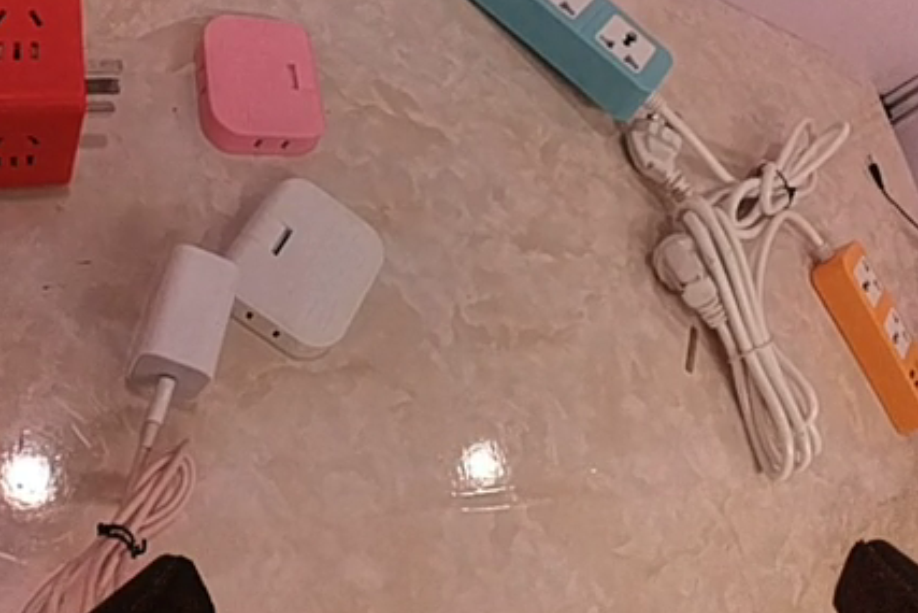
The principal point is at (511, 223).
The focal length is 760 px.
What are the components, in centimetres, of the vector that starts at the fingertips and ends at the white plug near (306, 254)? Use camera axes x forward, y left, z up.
(20.4, 8.4, 3.8)

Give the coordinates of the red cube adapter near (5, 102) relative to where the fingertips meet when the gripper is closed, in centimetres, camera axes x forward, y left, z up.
(11.1, 16.4, 9.0)

